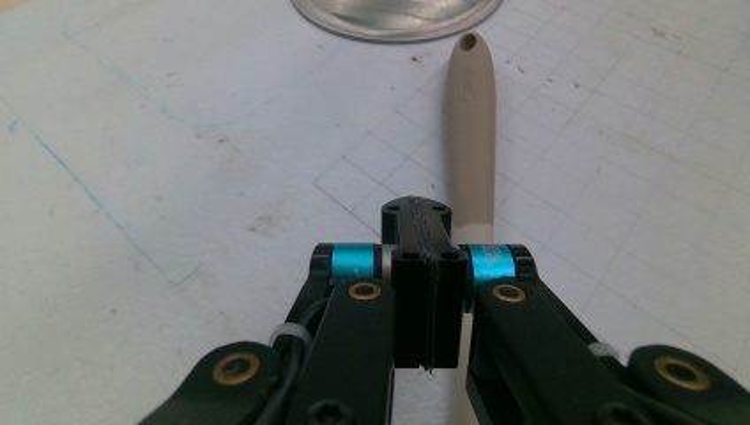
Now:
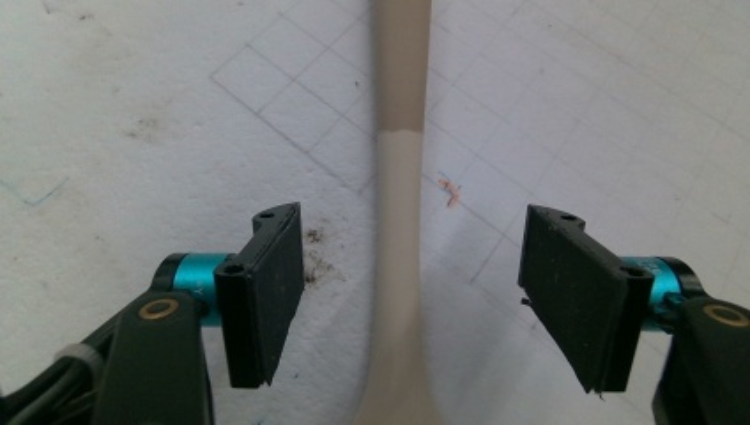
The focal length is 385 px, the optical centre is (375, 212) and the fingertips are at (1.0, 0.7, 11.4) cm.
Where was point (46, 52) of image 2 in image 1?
[194, 167]
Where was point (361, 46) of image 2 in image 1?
[436, 156]
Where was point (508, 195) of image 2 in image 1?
[578, 284]
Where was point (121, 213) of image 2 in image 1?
[241, 293]
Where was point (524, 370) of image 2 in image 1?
out of view
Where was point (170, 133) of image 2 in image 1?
[281, 228]
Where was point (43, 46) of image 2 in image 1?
[192, 163]
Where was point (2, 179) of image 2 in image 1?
[156, 264]
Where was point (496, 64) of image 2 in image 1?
[555, 167]
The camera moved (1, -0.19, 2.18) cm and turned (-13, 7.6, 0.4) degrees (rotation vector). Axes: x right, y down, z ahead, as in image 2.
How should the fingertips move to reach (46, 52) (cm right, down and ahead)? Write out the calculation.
In image 1: (194, 167)
Lens distortion: small
Without the rotation = (194, 167) rotated by (13, -7.6, -0.4) degrees = (113, 68)
Shift in x = 113 - 46 = 67 px
Pixels from centre = 113 - 375 = -262 px
Depth = (focal length * move right - pixels from centre * move ahead) / shift = (385 * 1 - (-262) * 2.18) / 67 = (385 - (-571.16)) / 67 = 956.16 / 67 = 14.3 cm
Right of the camera = (x - centre x) * depth / focal length = (46 - 375) * 14.3 / 385 = -12.2 cm
Down from the camera = (y - centre y) * depth / focal length = (52 - 212) * 14.3 / 385 = -5.9 cm
From the fingertips = (right, down, depth) - fingertips = (-12.2, -5.9, 14.3) - (1.0, 0.7, 11.4) = (-13.2, -6.6, 2.9) cm
Between the fingers? no
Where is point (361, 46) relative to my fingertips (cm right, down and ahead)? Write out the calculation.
In image 1: (436, 156)
Lens distortion: small
Without the rotation = (436, 156) rotated by (13, -7.6, -0.4) degrees = (386, 63)
Shift in x = 386 - 361 = 25 px
Pixels from centre = 386 - 375 = 11 px
Depth = (focal length * move right - pixels from centre * move ahead) / shift = (385 * 1 - 11 * 2.18) / 25 = (385 - 23.98) / 25 = 361.02 / 25 = 14.4 cm
Right of the camera = (x - centre x) * depth / focal length = (361 - 375) * 14.4 / 385 = -0.5 cm
Down from the camera = (y - centre y) * depth / focal length = (46 - 212) * 14.4 / 385 = -6.2 cm
From the fingertips = (right, down, depth) - fingertips = (-0.5, -6.2, 14.4) - (1.0, 0.7, 11.4) = (-1.5, -6.9, 3.0) cm
Between the fingers? no
